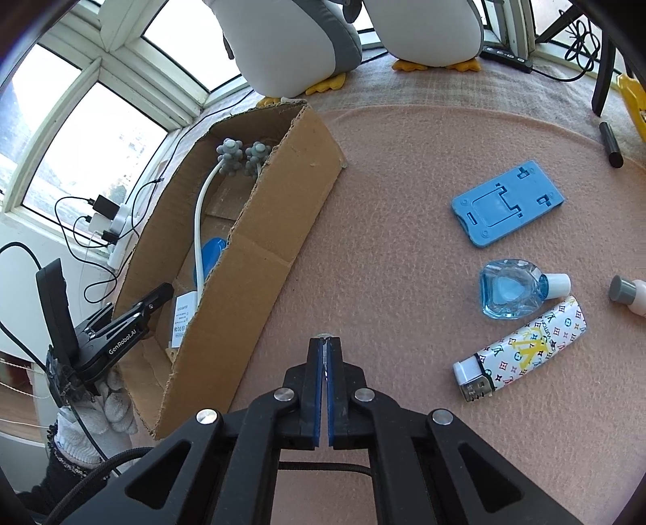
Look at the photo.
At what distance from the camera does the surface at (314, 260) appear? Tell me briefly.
The camera is 176 millimeters from the surface at (314, 260).
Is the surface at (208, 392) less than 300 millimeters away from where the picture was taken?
yes
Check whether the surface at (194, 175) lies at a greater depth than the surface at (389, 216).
yes
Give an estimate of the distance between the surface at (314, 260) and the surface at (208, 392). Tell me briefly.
Just about 119 millimeters.
